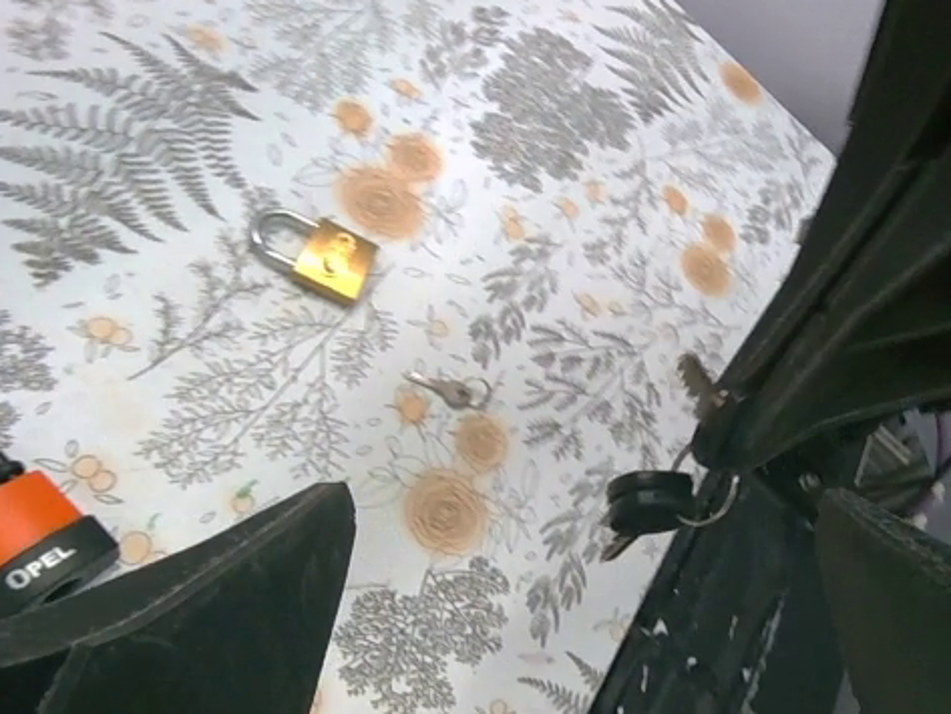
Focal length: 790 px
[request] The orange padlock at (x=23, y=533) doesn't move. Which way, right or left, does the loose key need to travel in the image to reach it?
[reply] Left
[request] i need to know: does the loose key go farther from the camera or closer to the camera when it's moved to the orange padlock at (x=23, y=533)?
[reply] Closer
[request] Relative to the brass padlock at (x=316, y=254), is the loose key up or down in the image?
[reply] Down
